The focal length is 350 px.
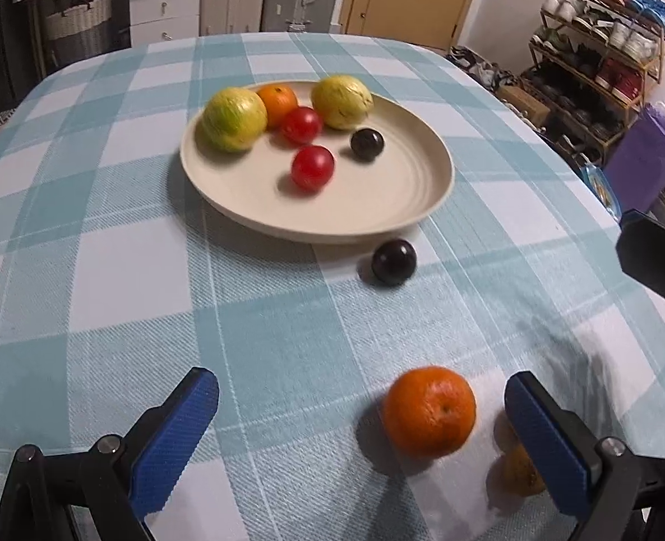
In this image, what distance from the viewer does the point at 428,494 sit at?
12.9 centimetres

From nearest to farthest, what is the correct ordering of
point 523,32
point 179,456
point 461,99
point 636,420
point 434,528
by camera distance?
1. point 179,456
2. point 434,528
3. point 636,420
4. point 461,99
5. point 523,32

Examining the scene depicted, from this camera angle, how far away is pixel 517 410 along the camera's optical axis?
0.310 ft

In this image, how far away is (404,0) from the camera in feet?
5.76

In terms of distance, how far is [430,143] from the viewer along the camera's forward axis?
0.858ft

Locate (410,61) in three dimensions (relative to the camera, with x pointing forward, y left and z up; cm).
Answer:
(46.0, -11.6, 32.9)

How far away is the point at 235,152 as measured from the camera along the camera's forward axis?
0.24m

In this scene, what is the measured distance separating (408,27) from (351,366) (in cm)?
254.1

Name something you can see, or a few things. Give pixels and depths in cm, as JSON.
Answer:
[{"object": "crowded shoe rack", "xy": [603, 70], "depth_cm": 98.2}]

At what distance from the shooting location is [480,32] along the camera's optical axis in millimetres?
1893

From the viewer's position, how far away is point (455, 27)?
198.2cm

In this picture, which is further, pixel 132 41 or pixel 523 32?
pixel 523 32

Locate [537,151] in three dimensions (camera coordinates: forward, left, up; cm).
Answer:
(34.8, -24.6, 14.6)

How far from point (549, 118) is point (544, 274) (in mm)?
1642

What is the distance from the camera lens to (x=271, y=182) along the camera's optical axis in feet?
0.75

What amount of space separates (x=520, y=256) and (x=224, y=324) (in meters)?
0.21

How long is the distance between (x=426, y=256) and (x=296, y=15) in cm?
164.3

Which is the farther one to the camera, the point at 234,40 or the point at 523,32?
the point at 523,32
